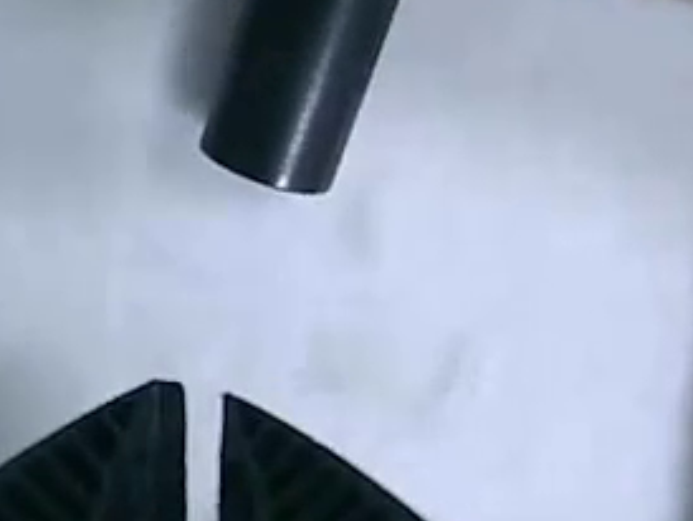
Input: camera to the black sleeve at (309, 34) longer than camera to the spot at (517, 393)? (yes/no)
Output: No
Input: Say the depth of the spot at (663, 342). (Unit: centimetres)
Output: The spot at (663, 342) sits about 17.2 centimetres away.
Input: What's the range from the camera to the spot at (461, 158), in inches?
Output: Its depth is about 6.4 inches.
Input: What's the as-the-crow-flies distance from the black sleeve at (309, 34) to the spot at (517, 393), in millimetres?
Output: Somewhere around 65 millimetres.
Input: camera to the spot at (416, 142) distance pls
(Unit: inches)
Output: I'd say 6.3 inches.
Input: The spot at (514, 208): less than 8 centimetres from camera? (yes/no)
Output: No
